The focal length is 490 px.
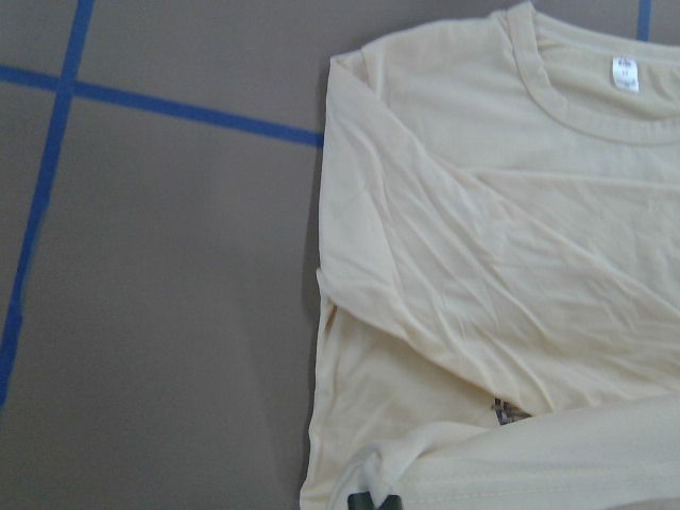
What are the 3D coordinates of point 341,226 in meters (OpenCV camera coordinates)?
(0.001, -0.021, 0.332)

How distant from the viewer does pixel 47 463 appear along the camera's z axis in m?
0.299

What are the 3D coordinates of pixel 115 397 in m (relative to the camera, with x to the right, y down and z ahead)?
(-0.140, 0.087, 0.307)

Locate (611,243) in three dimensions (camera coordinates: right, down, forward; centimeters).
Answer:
(19.9, -1.0, 36.3)

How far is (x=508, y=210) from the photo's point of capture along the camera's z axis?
352 millimetres

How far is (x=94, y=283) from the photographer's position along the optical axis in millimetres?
310

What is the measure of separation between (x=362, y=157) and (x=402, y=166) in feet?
0.092

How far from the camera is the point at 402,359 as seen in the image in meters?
0.334

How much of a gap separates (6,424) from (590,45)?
0.477m

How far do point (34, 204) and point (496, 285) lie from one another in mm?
308

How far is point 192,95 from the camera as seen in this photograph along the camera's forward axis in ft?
1.074

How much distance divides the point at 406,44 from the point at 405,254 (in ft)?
0.489

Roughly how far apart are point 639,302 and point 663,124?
13.8 cm

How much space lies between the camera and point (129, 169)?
0.317 m

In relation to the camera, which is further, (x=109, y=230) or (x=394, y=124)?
(x=394, y=124)

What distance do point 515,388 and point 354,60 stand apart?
10.02 inches

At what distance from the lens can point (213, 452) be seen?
0.313m

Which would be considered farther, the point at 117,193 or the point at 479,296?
the point at 479,296

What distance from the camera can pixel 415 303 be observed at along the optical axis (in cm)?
33.6

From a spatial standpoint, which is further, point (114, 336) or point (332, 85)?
point (332, 85)

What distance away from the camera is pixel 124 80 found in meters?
0.321
